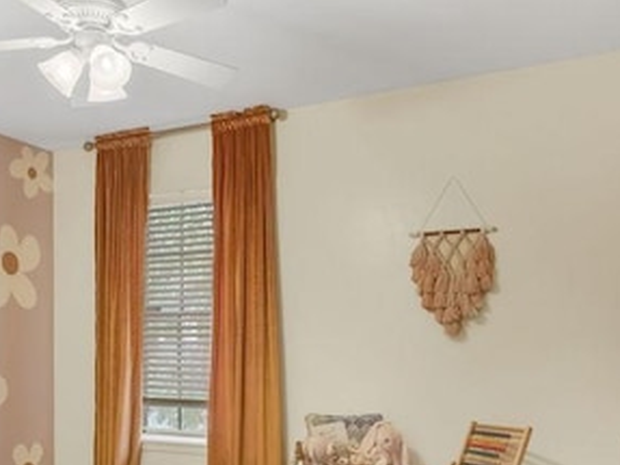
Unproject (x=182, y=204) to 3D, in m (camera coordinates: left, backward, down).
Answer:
(0.79, -4.33, -0.17)

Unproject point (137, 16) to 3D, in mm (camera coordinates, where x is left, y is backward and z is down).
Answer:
(530, -2164, -653)

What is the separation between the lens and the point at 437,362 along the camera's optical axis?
11.8 ft

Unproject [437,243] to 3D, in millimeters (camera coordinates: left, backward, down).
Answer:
(-640, -3660, 64)

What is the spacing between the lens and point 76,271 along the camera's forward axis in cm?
460

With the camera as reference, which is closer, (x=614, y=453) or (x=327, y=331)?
(x=614, y=453)

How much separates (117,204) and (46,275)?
0.75m

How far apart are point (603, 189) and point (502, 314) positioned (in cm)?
73

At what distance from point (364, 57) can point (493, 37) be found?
57cm

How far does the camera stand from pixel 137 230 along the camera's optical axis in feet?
14.1

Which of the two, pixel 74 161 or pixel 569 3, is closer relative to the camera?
pixel 569 3

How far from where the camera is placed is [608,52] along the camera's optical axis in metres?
3.39

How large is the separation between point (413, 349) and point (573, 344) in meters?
0.76

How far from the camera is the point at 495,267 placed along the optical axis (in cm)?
355

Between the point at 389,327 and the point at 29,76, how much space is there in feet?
7.31

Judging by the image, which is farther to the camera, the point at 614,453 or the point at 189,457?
the point at 189,457

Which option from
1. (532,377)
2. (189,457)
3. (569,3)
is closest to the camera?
(569,3)

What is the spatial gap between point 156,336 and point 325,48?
2115 mm

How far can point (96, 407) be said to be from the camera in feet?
14.2

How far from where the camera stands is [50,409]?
4523mm

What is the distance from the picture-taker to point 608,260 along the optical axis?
3337mm

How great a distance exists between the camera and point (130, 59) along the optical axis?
245 cm

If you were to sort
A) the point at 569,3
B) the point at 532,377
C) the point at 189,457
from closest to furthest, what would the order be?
the point at 569,3 → the point at 532,377 → the point at 189,457
